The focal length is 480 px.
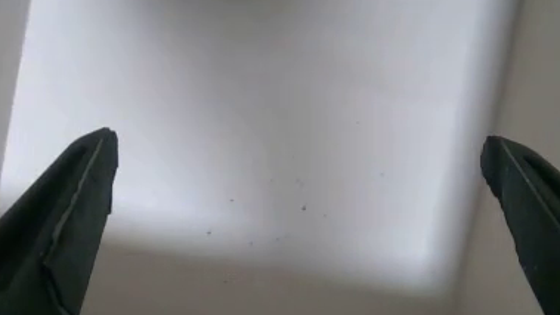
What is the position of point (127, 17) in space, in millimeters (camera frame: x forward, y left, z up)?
(314, 99, 92)

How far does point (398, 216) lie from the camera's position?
0.344 meters

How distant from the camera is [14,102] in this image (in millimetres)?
311

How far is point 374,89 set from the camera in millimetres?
334

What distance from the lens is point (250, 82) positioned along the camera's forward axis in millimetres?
326

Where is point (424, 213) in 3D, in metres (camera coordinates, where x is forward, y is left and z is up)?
(0.346, -0.103, -0.040)

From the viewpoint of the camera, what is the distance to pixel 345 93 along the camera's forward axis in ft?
1.091

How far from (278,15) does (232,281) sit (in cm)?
18.5

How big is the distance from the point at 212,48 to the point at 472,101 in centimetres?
18.2

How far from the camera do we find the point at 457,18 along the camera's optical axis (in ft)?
1.083

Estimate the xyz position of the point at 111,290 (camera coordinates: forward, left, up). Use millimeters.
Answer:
(332, 116, -92)

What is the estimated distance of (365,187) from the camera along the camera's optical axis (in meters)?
0.340

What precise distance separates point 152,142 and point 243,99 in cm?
6.7

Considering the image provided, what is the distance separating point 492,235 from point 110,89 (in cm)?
26.6

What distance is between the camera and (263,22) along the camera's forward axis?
0.322 metres

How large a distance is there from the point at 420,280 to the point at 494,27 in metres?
0.183

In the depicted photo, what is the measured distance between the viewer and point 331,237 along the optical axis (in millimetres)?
342

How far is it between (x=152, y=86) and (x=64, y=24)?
0.224 ft
